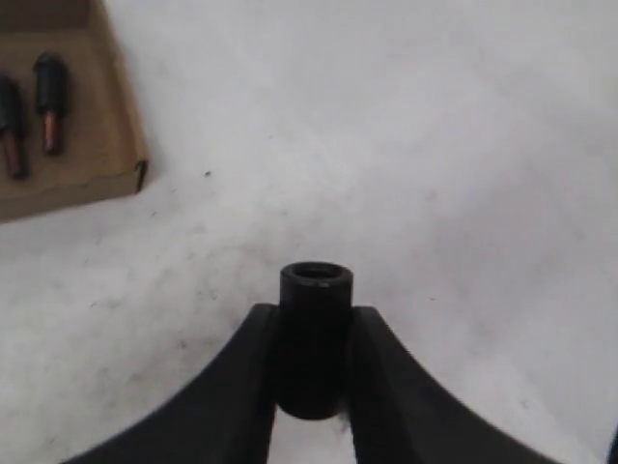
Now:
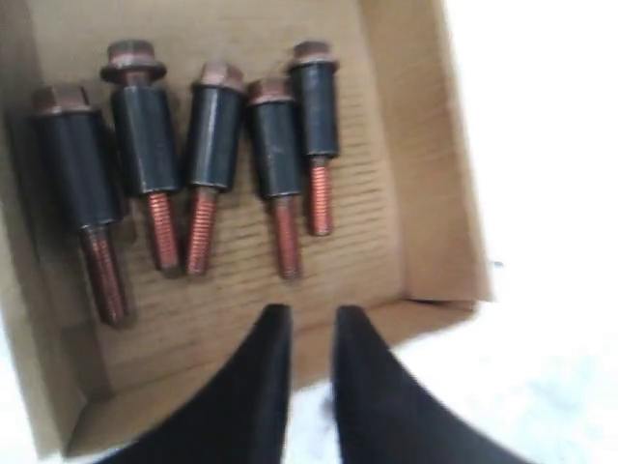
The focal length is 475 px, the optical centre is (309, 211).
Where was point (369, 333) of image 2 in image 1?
on the gripper
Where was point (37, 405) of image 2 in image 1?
out of view
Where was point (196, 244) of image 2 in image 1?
out of view
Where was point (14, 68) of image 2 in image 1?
out of view
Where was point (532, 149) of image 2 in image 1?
[274, 101]
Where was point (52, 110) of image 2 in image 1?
out of view
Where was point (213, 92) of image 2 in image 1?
out of view
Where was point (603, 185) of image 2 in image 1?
[345, 122]
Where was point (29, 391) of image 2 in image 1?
out of view
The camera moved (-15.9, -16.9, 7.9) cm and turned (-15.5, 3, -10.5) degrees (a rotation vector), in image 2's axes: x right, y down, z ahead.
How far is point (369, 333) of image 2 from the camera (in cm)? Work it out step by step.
In image 1: it moves with the camera, so can't triangulate
Depth by eye ≈ 10.0 cm
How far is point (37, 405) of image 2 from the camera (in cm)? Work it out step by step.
In image 1: out of view, so can't triangulate
Depth by eye ≈ 14.2 cm
